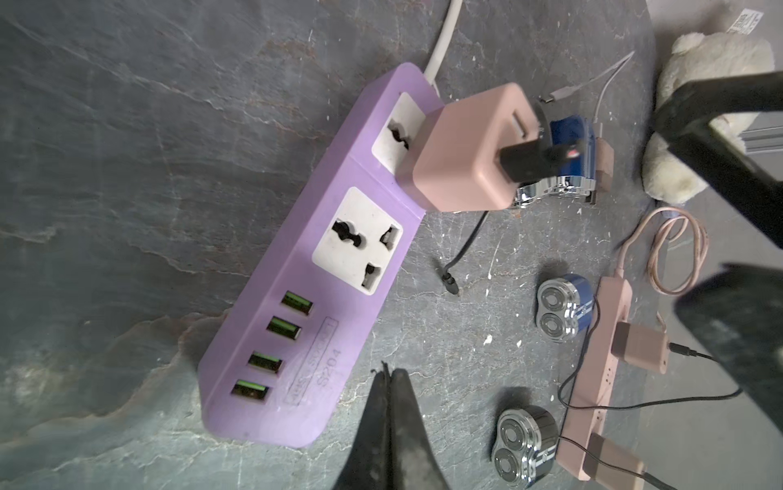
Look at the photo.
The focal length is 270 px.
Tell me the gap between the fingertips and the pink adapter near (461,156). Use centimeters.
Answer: 7.9
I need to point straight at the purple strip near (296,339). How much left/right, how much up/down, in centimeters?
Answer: left 3.5 and up 0.8
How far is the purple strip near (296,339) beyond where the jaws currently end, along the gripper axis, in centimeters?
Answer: 1.3
